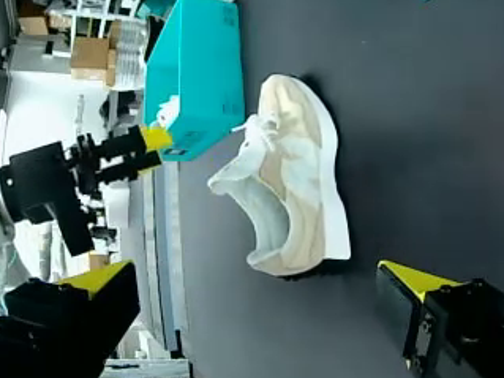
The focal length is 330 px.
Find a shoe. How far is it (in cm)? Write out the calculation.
Position in the image: (278, 176)
Edges: (209, 184), (334, 170)
Size in the image = √((334 - 209)² + (184 - 170)²) = 126 px
Physical size ≈ 15.8 cm
Depth = focal length · physical size / size in the image = 330 · 15.8 / 126 = 41.4 cm
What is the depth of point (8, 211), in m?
0.251
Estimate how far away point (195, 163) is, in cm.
91.2
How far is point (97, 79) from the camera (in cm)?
285.3
